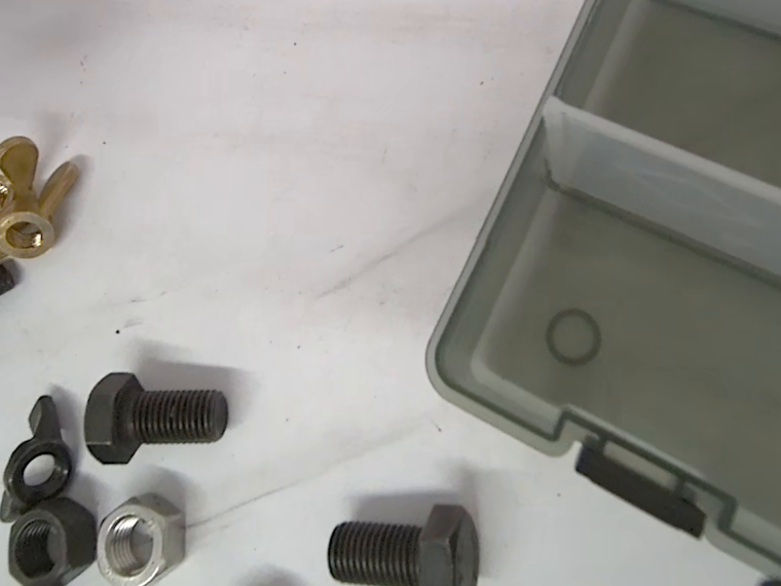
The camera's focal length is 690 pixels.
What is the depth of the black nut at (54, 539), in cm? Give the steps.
Physical span: about 2.8 cm
Opposite edges: (8, 542), (95, 538)
Span in the image = sqrt((95 - 8)^2 + (542 - 538)^2) = 87 px
Depth = focal length * physical span / span in the image = 690 * 2.8 / 87 = 22.2 cm
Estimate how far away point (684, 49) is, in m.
0.215
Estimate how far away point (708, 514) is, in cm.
14.6
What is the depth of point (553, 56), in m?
0.226
